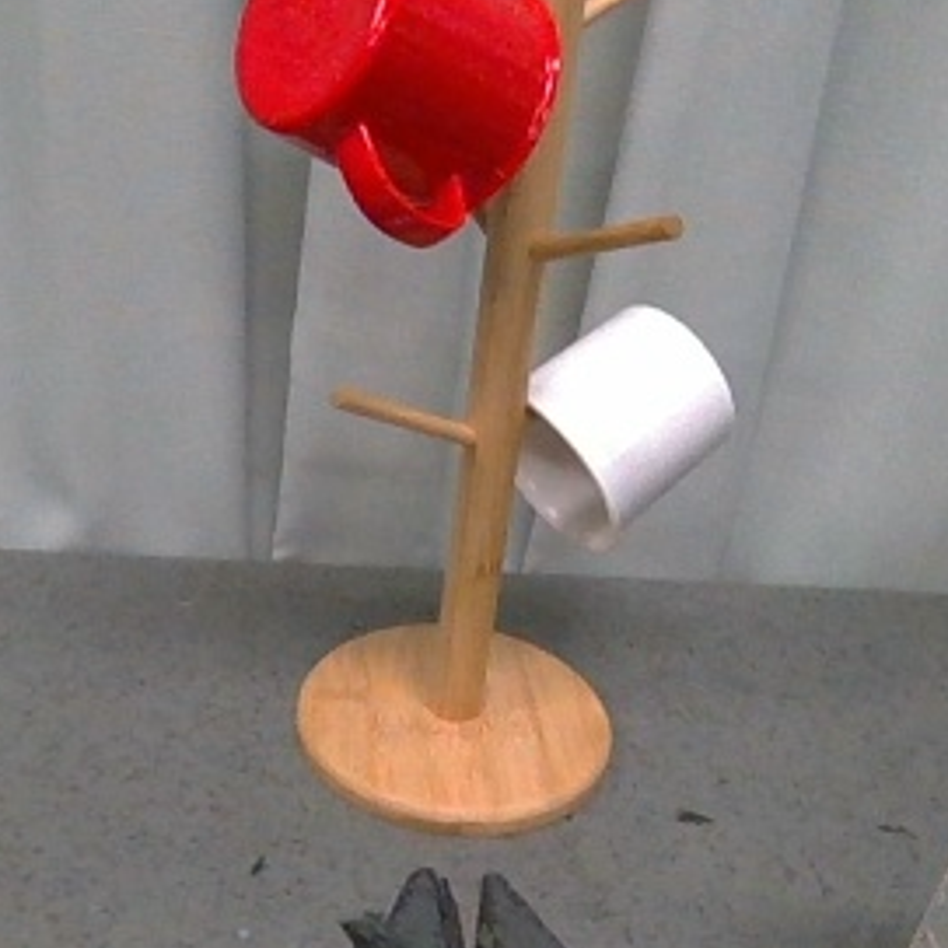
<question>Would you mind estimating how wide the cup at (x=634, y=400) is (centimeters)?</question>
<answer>6.3 centimeters.</answer>
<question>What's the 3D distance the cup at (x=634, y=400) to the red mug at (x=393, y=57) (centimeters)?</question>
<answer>17.3 centimeters.</answer>
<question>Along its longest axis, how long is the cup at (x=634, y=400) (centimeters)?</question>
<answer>9.5 centimeters.</answer>
